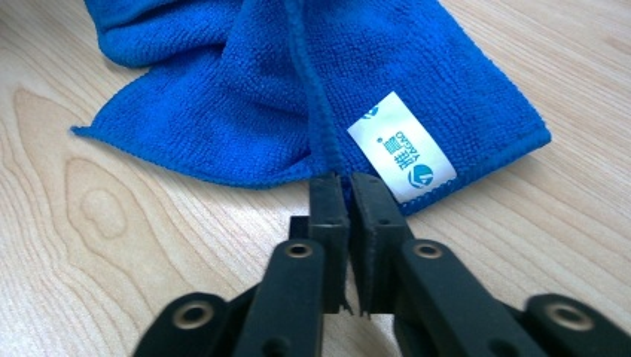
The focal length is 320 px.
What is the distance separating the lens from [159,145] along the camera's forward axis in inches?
4.91

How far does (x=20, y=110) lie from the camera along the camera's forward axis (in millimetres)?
145

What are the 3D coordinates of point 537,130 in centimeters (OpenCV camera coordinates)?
(6.7, -1.5, 9.7)

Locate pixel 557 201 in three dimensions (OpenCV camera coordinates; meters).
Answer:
(0.088, 0.008, 0.116)

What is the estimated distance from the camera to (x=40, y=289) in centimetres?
10.4

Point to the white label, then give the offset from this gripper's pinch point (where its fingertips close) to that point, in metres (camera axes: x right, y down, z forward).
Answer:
(401, 148), offset (0.019, -0.016, -0.009)

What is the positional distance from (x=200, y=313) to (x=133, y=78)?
139 mm

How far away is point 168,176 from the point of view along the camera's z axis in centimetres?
12.5

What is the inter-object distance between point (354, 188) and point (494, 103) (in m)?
0.055

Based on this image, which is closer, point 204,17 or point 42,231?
point 42,231

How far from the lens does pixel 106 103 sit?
0.449 feet

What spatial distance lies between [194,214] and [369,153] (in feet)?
0.217

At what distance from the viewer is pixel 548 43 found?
0.160 metres

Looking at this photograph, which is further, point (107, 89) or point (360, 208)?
point (107, 89)

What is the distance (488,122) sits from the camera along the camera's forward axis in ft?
0.353

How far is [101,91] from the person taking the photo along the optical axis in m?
0.150

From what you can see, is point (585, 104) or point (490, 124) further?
point (585, 104)
